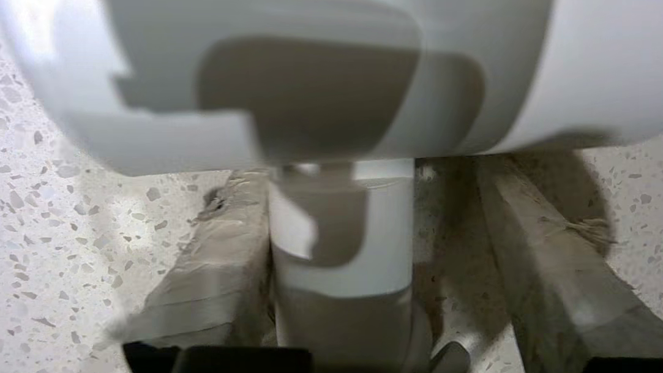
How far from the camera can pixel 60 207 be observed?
0.446ft

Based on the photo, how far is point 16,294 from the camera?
142 millimetres

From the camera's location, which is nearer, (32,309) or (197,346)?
(197,346)

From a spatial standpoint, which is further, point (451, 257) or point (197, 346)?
point (451, 257)

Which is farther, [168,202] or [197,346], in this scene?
[168,202]

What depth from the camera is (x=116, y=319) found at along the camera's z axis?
149 millimetres

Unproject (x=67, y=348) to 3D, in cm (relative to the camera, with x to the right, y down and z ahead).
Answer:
(-9.8, 6.0, 14.9)

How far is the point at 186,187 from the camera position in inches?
5.49

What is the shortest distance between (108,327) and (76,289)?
0.061ft

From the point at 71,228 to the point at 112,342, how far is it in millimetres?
46

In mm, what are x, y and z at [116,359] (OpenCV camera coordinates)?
(-81, 65, 151)

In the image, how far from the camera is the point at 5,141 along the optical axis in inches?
5.04

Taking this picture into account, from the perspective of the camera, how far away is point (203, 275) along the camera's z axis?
0.271ft

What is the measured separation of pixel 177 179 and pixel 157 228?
0.02m

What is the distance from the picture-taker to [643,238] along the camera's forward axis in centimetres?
16.9

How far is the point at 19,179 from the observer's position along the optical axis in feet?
0.43

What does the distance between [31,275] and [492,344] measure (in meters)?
0.19

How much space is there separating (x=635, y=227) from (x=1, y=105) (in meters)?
0.25

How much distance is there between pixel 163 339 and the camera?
0.07 m

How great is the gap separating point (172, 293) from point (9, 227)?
9.5cm

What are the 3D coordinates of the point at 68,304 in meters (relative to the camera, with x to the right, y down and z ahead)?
(-0.095, 0.042, 0.145)
